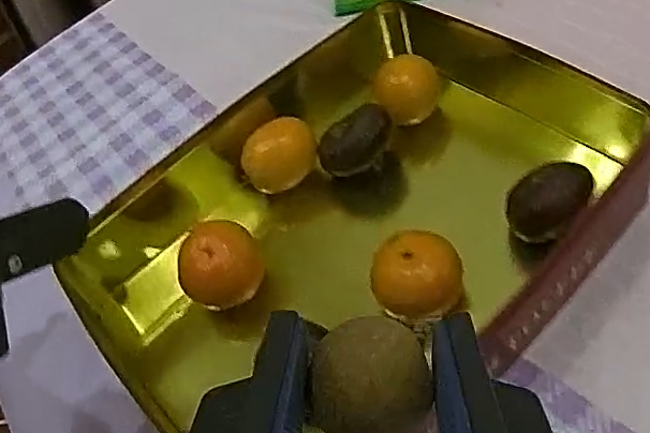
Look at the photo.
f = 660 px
Looking from the camera, should the label 'the dark fruit at <546, 196> is on the right of the orange at <219, 265>' be rejected?
No
Which way, left or right, should the view swing so the shot moves off the dark fruit at <546, 196> and onto the orange at <219, 265>?
Left
Where should a robot be, left or right of the gold metal tray at <517, 109>, to pull it away from the side edge of the picture it's nearest?
Left
